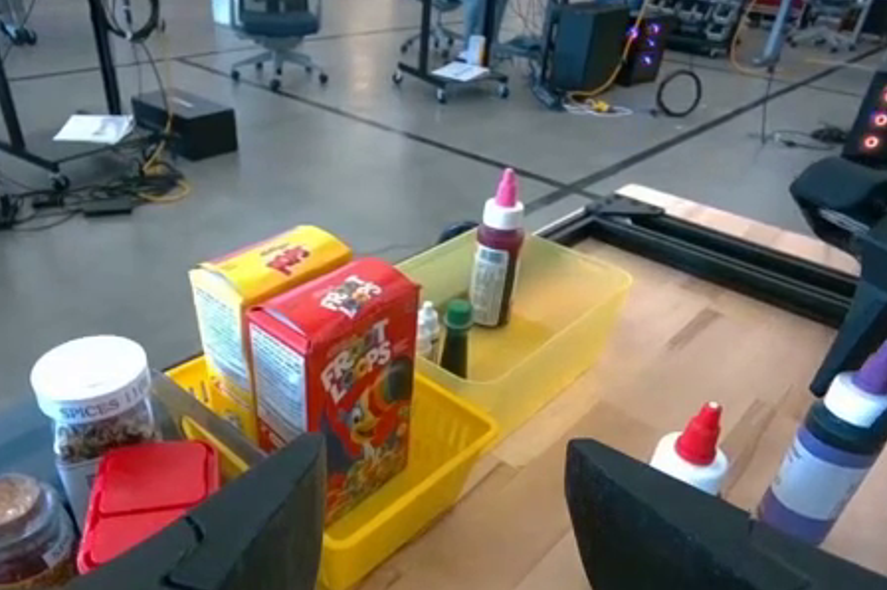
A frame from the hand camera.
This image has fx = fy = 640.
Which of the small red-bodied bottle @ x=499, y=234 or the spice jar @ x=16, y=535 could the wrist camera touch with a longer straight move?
The small red-bodied bottle

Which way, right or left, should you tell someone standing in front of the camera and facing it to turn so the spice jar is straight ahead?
Right

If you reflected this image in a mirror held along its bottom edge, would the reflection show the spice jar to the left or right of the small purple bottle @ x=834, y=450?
Left

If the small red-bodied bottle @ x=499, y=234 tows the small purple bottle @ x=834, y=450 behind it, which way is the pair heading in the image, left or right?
Left

